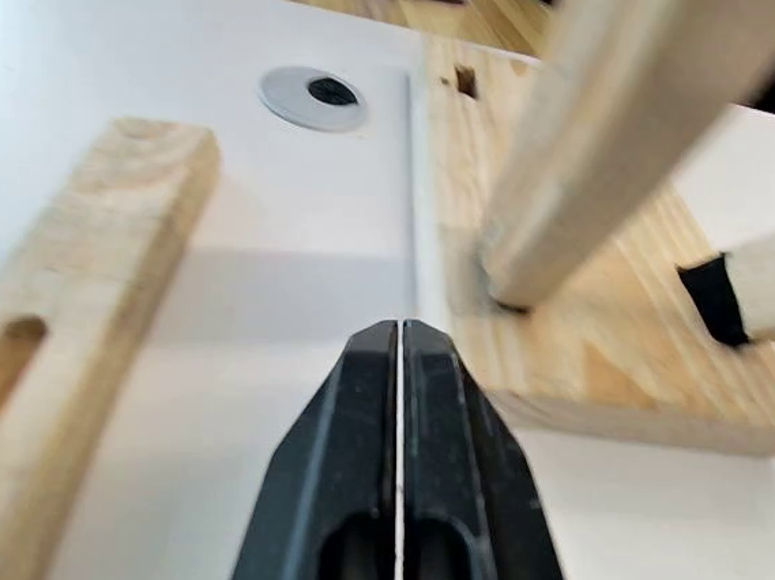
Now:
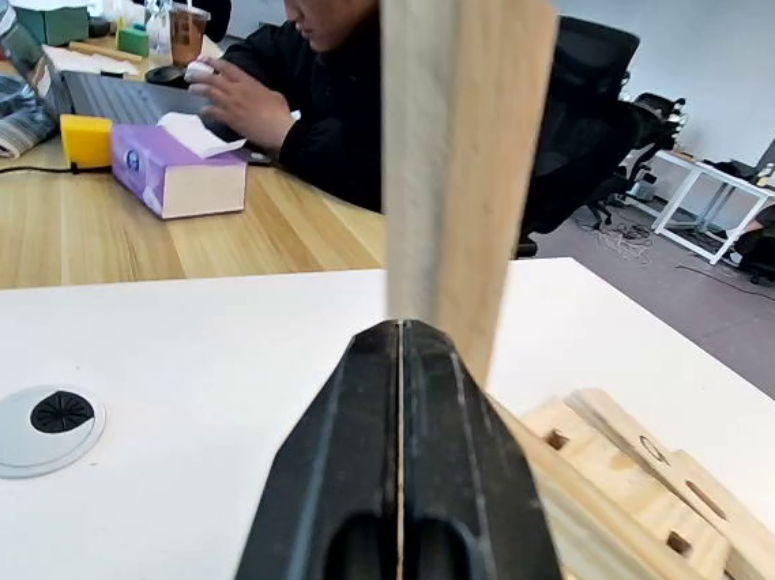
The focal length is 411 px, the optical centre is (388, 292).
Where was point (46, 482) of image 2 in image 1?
[325, 135]
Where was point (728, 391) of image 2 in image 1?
out of view
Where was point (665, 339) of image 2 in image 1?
out of view
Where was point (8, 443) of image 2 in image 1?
[290, 99]
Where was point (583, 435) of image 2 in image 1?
out of view
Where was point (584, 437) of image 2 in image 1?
out of view
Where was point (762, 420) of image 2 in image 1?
out of view
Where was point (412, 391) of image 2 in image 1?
on the gripper
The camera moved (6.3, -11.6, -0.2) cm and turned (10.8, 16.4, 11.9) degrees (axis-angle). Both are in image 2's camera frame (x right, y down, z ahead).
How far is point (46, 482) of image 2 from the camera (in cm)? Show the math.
Match in image 1: (325, 135)
Lens distortion: small
Corrected for the turn = (325, 135) rotated by (-10.8, -16.4, -11.9) degrees = (177, 237)
Parallax in y = 237 - 482 = -245 px
Pixels from centre = 237 - 292 = -55 px
Depth = (focal length · move down - pixels from centre · move ahead) / parallax = (411 · (-11.6) - (-55) · (-0.2)) / (-245) = (-4767.6 - 11) / (-245) = -4778.6 / (-245) = 19.5 cm
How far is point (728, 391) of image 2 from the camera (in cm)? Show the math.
Match in image 1: out of view, so can't triangulate
Estimated depth ≈ 47.1 cm
